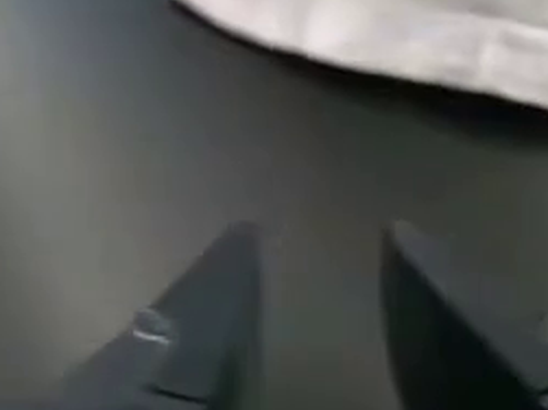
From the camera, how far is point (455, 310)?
About 7.8 cm

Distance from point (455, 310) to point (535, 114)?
About 18.1 cm

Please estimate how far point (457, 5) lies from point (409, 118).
About 4.1 cm

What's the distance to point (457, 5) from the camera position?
About 23.3 cm

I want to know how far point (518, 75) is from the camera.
About 22.8 cm

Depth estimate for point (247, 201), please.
About 22.3 cm

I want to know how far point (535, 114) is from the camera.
About 23.9 cm

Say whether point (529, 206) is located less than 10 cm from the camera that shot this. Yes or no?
No

